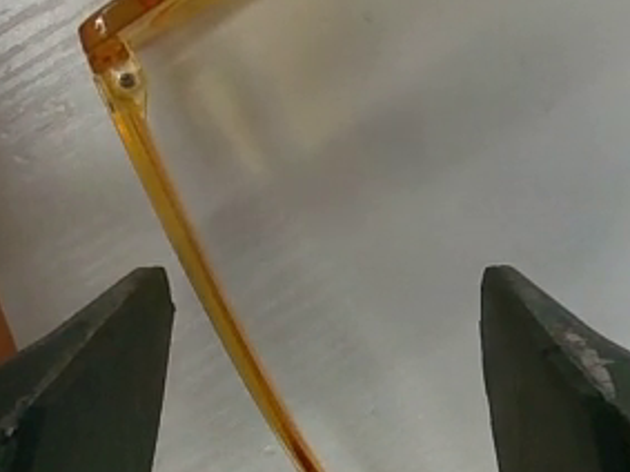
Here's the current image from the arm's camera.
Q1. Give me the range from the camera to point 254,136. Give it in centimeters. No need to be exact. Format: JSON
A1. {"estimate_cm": 16}

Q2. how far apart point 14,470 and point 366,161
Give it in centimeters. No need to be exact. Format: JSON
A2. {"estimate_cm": 10}

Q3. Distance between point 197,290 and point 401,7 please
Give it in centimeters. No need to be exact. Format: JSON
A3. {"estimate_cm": 7}

